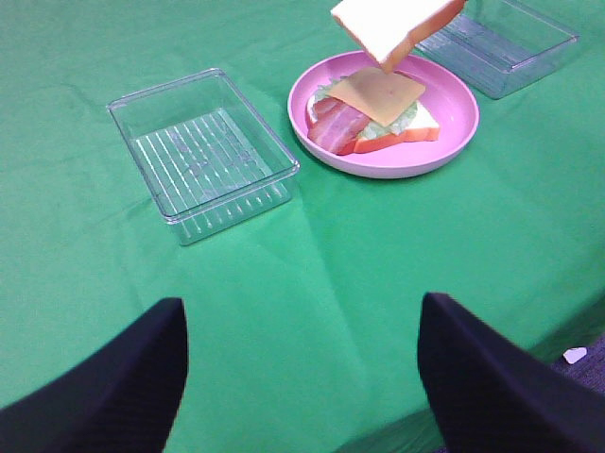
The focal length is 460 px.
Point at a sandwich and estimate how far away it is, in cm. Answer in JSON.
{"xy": [371, 110], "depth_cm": 50.9}
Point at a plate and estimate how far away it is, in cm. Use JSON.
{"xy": [448, 98], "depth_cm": 55.2}
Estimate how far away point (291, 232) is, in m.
0.45
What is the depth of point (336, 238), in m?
0.44
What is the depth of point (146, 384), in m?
0.09
